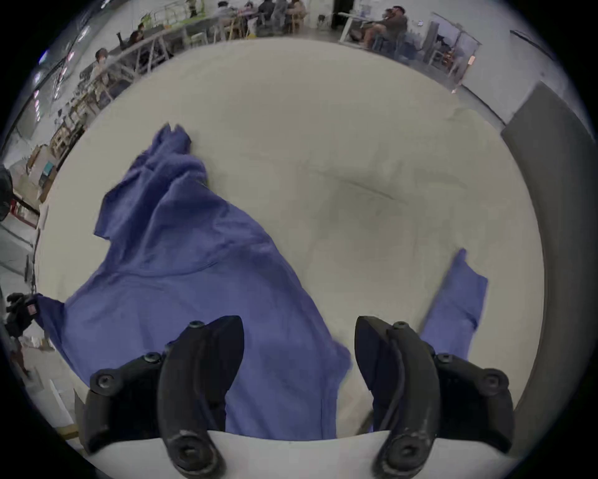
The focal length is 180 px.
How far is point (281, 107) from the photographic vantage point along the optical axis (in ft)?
0.942

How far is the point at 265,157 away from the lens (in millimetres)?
294
